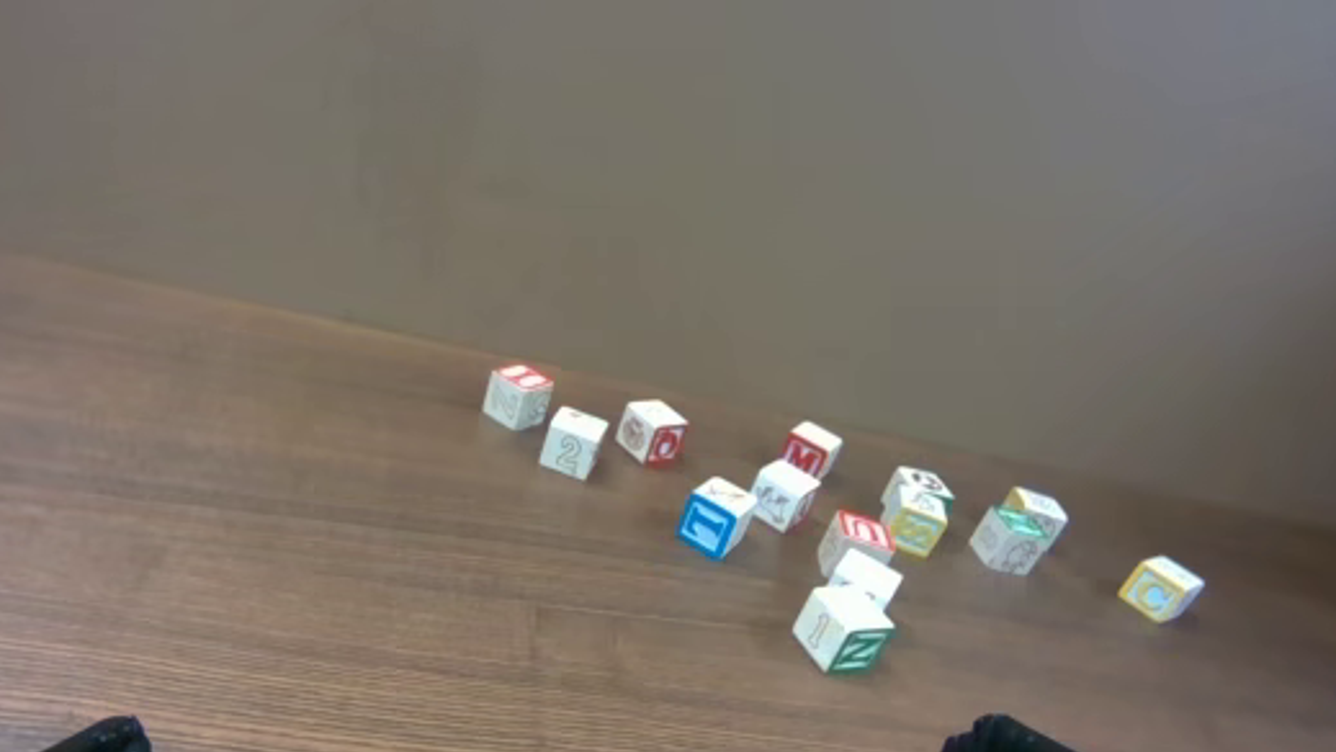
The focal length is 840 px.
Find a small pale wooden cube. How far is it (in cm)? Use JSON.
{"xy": [575, 436], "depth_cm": 49.1}
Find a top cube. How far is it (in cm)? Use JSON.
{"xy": [518, 387], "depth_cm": 52.1}
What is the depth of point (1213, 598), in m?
0.590
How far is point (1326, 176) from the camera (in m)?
0.606
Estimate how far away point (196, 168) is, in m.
0.547
